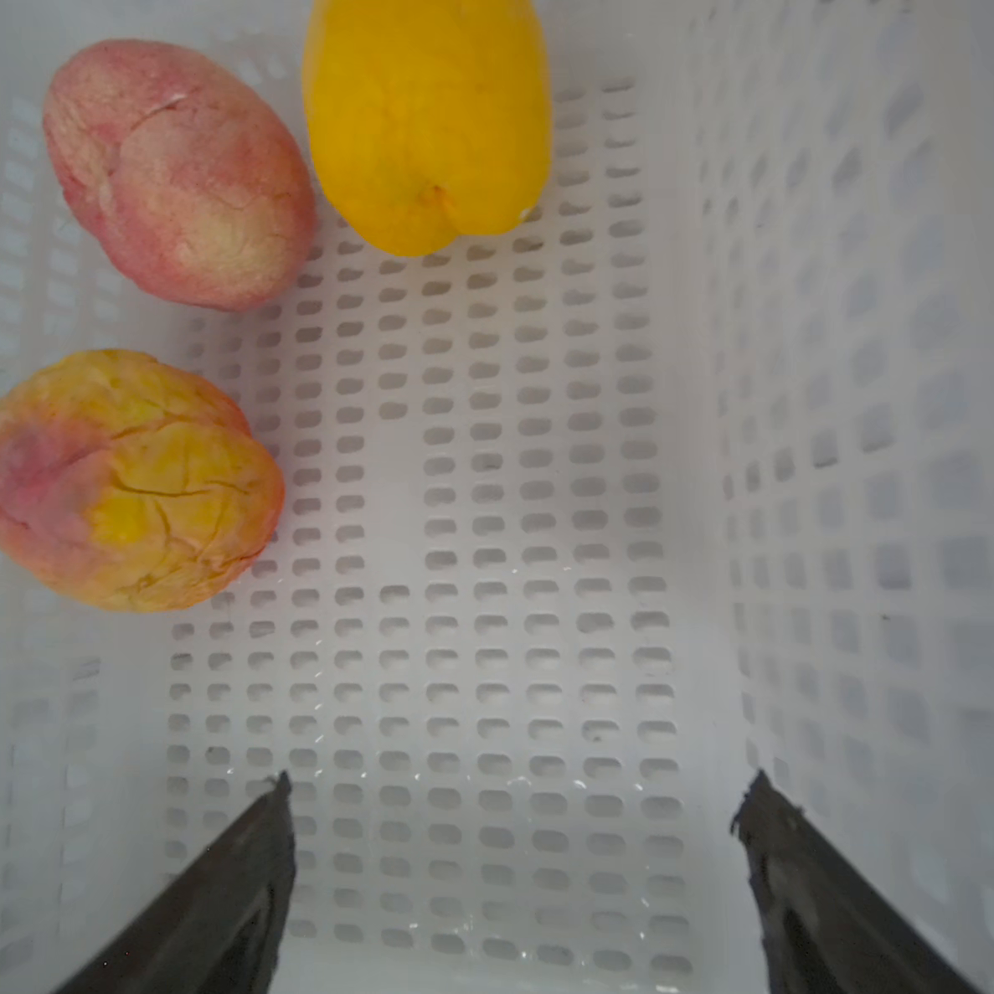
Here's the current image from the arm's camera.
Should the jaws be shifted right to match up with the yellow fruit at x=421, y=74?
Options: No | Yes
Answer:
No
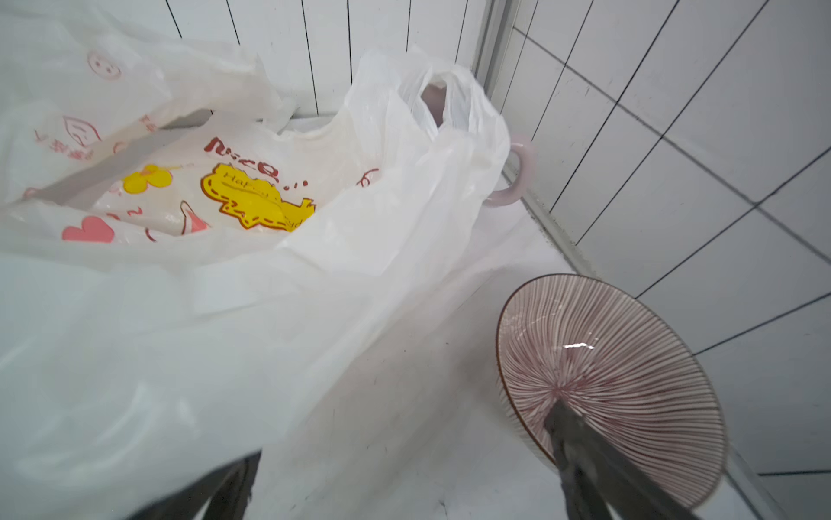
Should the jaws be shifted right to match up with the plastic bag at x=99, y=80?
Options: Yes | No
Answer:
No
